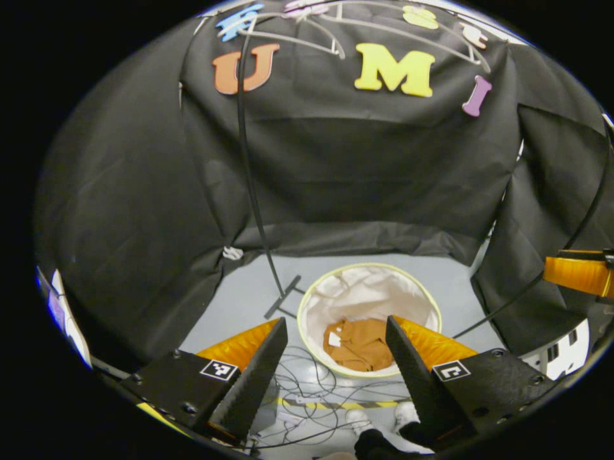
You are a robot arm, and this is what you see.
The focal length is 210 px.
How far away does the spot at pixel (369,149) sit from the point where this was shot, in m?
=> approx. 0.771 m
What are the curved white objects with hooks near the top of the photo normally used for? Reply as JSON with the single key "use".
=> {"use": "hanging clothes"}
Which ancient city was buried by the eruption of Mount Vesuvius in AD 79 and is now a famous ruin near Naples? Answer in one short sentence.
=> The city was Pompeii.
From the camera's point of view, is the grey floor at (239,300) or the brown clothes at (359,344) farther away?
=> the grey floor
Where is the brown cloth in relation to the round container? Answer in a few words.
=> Inside the container
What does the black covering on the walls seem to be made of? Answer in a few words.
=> Black fabric
